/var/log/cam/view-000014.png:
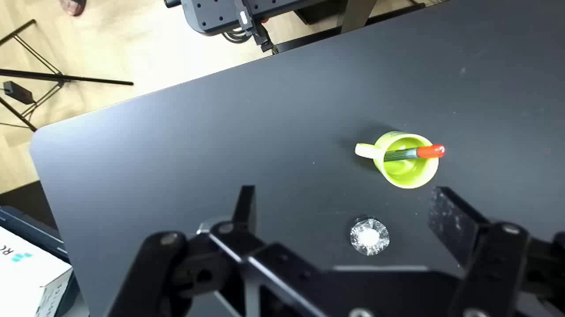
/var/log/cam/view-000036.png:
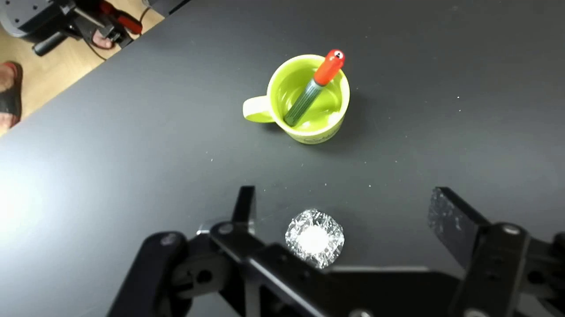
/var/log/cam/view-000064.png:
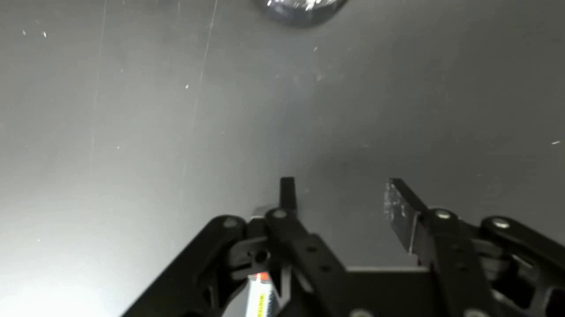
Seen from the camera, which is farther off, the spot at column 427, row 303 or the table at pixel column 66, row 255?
table at pixel column 66, row 255
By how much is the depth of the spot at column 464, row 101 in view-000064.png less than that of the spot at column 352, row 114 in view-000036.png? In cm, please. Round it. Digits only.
20
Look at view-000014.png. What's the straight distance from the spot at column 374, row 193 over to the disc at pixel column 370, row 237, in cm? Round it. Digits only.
8
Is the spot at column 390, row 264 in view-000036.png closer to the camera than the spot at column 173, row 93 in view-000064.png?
no
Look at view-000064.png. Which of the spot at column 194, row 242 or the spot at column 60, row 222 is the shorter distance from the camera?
spot at column 194, row 242
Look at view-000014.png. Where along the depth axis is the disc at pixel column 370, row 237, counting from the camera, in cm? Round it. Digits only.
61
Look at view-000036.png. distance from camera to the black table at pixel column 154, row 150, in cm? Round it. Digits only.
46
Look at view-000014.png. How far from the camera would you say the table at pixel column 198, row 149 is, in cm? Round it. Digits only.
65
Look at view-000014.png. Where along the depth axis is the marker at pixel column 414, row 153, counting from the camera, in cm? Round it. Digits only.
51
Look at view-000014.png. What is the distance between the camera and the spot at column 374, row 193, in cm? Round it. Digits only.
62
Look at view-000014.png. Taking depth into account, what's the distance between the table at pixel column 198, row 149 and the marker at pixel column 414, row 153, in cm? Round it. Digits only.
40
